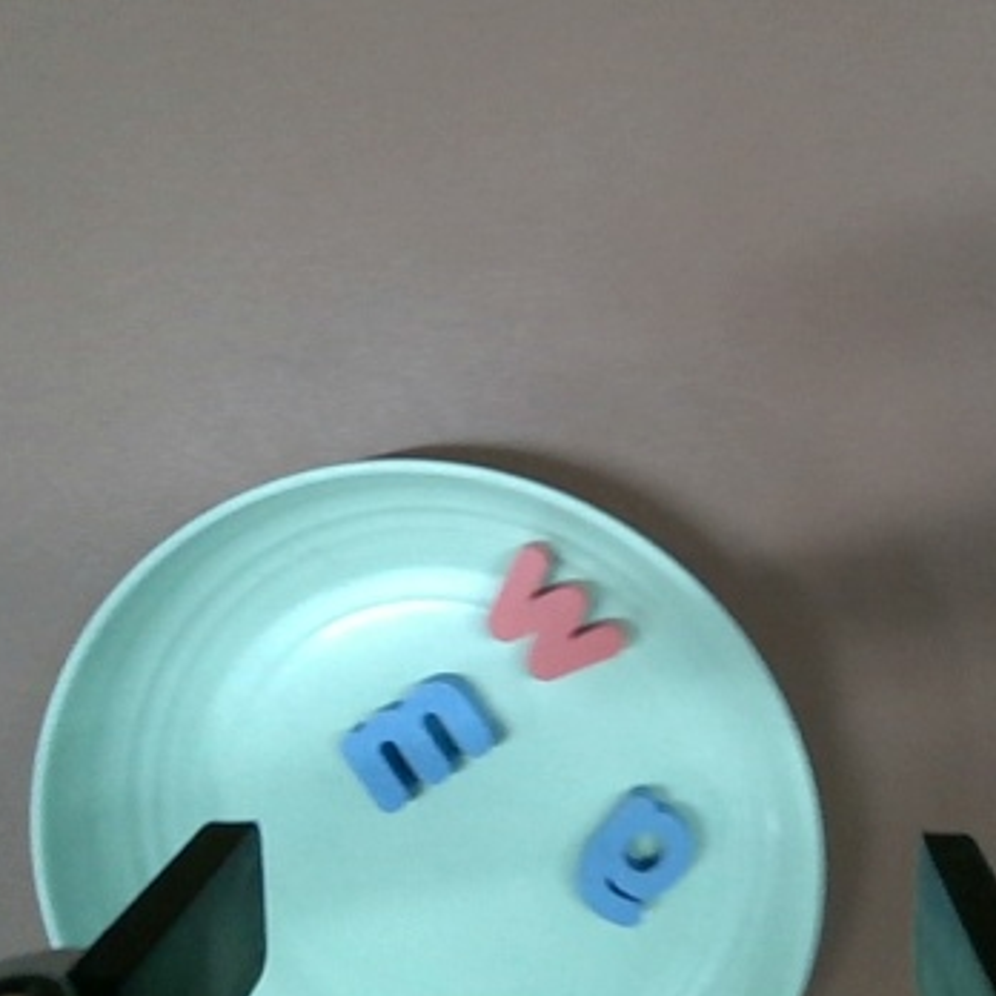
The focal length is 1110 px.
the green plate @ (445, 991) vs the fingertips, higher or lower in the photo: lower
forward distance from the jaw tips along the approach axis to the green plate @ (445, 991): 0.128 meters
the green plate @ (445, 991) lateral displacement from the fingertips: 0.049 meters left
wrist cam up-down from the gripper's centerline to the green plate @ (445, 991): 0.092 meters down
